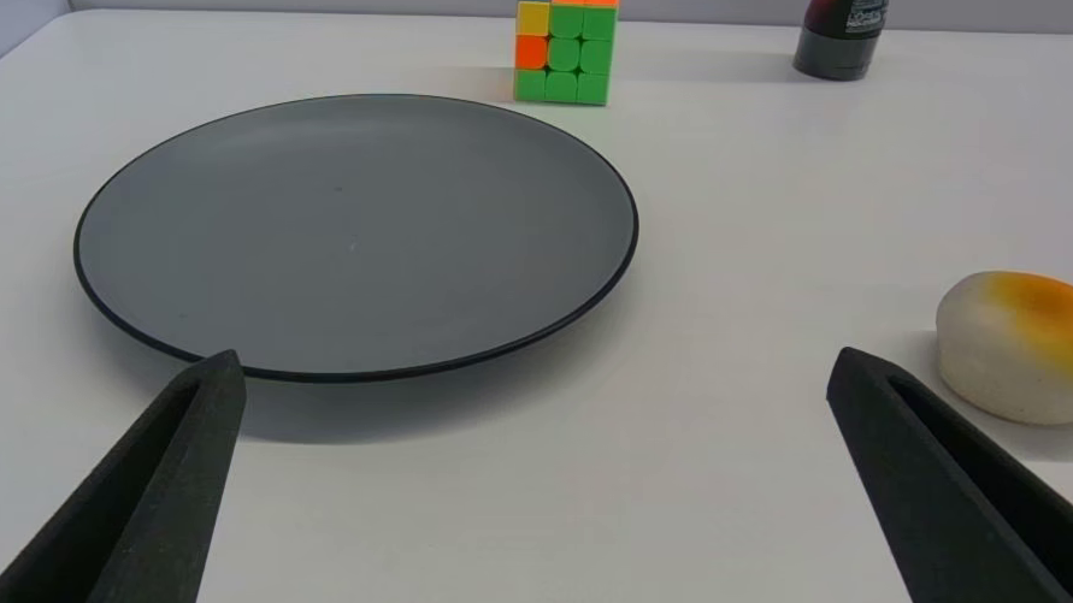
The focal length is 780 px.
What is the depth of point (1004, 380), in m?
0.253
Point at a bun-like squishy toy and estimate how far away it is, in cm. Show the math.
Pixel: (1045, 346)
Opposite edges: (1019, 423), (1066, 283)
Size in pixels = √((1066 - 1019)² + (423 - 283)²) = 148 px
Real size ≈ 5.0 cm
Distance from the camera = focal length × real size / size in pixels = 780 × 5.0 / 148 = 26.4 cm
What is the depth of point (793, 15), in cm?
57.5
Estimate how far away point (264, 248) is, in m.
0.323
